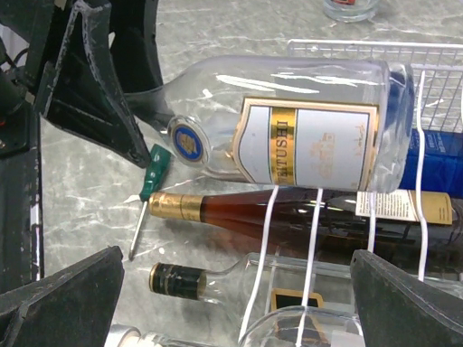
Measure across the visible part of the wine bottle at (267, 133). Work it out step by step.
Actual size ≈ 8.3 cm
Edge pixels: (265, 183), (272, 57)
Apparent size = √((272 - 265)² + (183 - 57)²) = 126 px
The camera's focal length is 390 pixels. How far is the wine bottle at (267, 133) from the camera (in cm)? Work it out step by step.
Distance from the camera = focal length × actual size / apparent size = 390 × 8.3 / 126 = 25.7 cm
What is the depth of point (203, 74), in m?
0.257
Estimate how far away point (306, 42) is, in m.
0.379
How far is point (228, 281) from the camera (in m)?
0.368
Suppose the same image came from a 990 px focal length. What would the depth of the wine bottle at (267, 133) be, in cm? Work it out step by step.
Distance from the camera = focal length × actual size / apparent size = 990 × 8.3 / 126 = 65.2 cm
